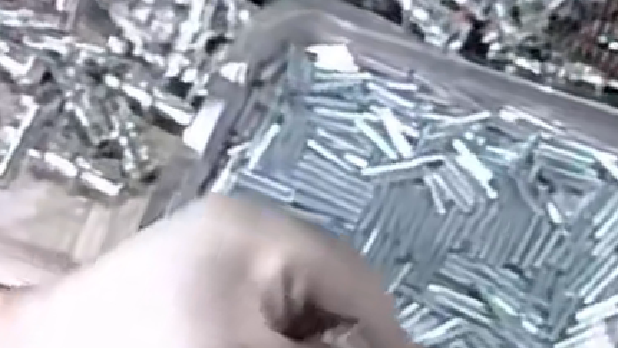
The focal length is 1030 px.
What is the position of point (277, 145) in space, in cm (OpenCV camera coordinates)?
(-1.6, -1.4, 52.0)

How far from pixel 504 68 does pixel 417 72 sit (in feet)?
0.147

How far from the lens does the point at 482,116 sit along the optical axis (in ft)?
1.733

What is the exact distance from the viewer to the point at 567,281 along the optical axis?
0.486 meters

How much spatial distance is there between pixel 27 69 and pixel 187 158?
0.338 ft

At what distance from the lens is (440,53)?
51.6 centimetres

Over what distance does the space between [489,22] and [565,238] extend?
118mm

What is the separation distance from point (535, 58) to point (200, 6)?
174 mm

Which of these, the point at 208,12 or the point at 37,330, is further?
the point at 208,12

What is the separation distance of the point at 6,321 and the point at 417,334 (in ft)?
0.716

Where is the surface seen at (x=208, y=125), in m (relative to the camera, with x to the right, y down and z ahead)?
(-0.049, -0.024, 0.511)

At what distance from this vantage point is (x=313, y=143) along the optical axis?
52.1 cm

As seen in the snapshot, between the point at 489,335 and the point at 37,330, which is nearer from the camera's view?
the point at 37,330

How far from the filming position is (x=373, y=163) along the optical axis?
520 mm

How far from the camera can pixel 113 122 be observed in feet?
1.736

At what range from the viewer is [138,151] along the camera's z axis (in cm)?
52.0

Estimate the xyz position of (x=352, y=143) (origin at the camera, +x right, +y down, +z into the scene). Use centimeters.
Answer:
(2.2, -1.5, 52.4)

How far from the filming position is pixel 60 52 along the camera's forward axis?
55.1 cm

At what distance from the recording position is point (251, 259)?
0.306 metres

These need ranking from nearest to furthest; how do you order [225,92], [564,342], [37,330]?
[37,330], [564,342], [225,92]

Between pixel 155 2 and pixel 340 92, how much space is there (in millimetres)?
106

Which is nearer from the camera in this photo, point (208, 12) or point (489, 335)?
point (489, 335)

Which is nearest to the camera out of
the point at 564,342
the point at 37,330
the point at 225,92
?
the point at 37,330
